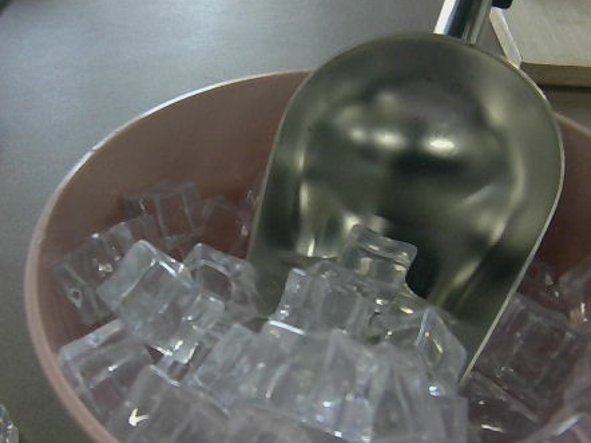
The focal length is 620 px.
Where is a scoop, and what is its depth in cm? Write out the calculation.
Position in the image: (417, 138)
Edge pixels: (299, 89), (564, 165)
Size in the image = √((564 - 299)² + (165 - 89)²) = 276 px
Real size ≈ 9.3 cm
Depth = focal length × real size / size in the image = 620 × 9.3 / 276 = 20.9 cm
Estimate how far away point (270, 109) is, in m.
0.27
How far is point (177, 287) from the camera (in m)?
0.19
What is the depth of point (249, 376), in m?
0.17
